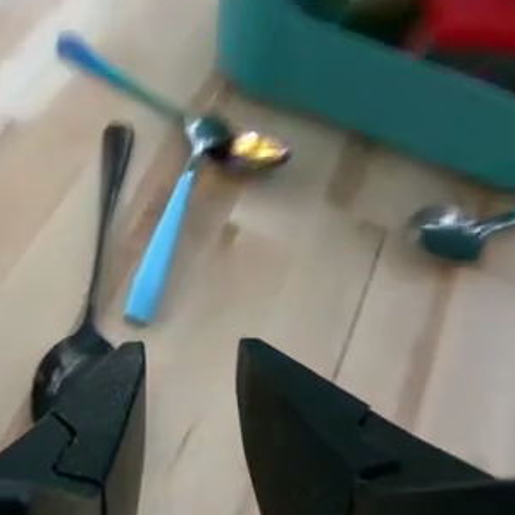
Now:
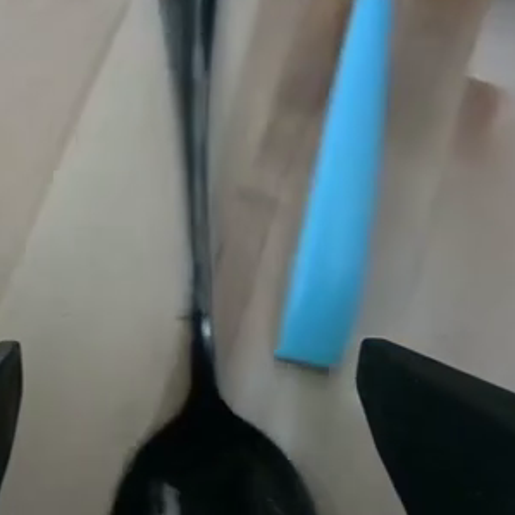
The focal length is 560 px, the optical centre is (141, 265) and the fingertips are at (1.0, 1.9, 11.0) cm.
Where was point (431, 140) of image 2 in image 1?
[206, 242]
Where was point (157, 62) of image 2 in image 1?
[94, 192]
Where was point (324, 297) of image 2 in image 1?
[148, 293]
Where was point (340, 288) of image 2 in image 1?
[155, 290]
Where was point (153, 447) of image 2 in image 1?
[62, 344]
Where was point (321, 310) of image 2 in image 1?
[146, 298]
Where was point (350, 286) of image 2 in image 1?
[160, 290]
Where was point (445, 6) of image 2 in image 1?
[221, 190]
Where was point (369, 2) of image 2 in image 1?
[184, 182]
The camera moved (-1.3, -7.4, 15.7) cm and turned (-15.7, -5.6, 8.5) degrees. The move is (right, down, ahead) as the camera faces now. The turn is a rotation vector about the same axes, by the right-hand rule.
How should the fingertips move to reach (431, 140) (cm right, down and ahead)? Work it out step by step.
Match in image 1: (206, 242)
Lens distortion: small
With the camera's turn undone = (206, 242) rotated by (15.7, 5.6, -8.5) degrees = (251, 67)
Disparity in x = 251 − 431 = -180 px
Pixels from centre = 251 − 141 = 110 px
Depth = (focal length × move right − pixels from centre × move ahead) / disparity = (560 × (-1.3) − 110 × 15.7) / (-180) = (-728 − 1727) / (-180) = -2455 / (-180) = 13.6 cm
Right of the camera = (x − centre x) × depth / focal length = (431 − 141) × 13.6 / 560 = 7.0 cm
Down from the camera = (y − centre y) × depth / focal length = (140 − 265) × 13.6 / 560 = -3.0 cm
From the fingertips = (right, down, depth) − fingertips = (7.0, -3.0, 13.6) − (1.0, 1.9, 11.0) = (6.0, -4.9, 2.6) cm
Would closing now pinch that exact spot? no
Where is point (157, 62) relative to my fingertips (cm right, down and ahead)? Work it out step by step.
Match in image 1: (94, 192)
Lens distortion: small
With the camera's turn undone = (94, 192) rotated by (15.7, 5.6, -8.5) degrees = (125, 31)
Disparity in x = 125 − 157 = -32 px
Pixels from centre = 125 − 141 = -16 px
Depth = (focal length × move right − pixels from centre × move ahead) / disparity = (560 × (-1.3) − (-16) × 15.7) / (-32) = (-728 − (-251.2)) / (-32) = -476.8 / (-32) = 14.9 cm
Right of the camera = (x − centre x) × depth / focal length = (157 − 141) × 14.9 / 560 = 0.4 cm
Down from the camera = (y − centre y) × depth / focal length = (62 − 265) × 14.9 / 560 = -5.4 cm
From the fingertips = (right, down, depth) − fingertips = (0.4, -5.4, 14.9) − (1.0, 1.9, 11.0) = (-0.6, -7.3, 3.9) cm
Would closing now pinch that exact spot? no
